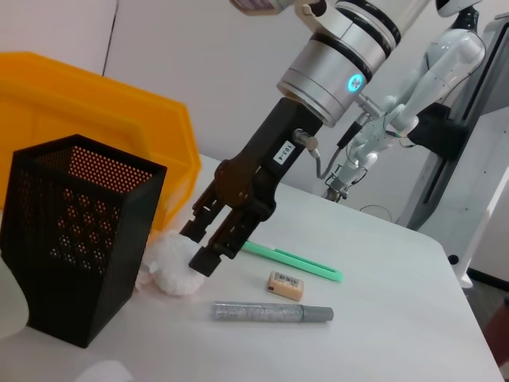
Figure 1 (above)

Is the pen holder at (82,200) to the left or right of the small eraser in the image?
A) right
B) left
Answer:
B)
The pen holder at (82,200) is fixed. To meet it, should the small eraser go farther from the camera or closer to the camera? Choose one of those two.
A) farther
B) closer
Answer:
B)
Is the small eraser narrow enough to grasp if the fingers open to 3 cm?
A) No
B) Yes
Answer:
B)
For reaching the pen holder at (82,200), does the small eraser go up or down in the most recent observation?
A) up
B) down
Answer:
A)
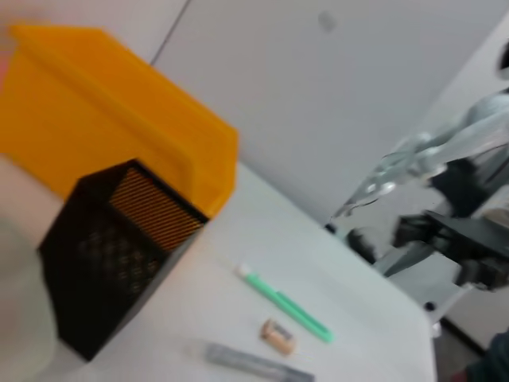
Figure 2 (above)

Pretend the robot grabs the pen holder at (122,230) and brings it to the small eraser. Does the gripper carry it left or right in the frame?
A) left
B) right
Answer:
B)
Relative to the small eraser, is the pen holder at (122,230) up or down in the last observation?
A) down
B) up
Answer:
B)
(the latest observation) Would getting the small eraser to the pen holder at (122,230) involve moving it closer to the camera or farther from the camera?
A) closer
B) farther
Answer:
A)
